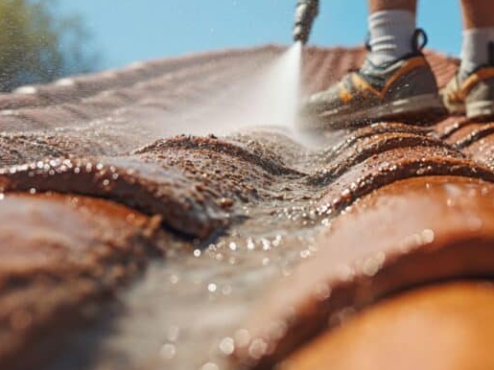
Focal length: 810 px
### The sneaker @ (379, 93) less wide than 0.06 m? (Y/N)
N.

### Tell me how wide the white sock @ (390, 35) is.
0.10 m wide.

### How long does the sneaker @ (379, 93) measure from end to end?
It measures roughly 0.27 m.

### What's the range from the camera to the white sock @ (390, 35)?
1.59 m.

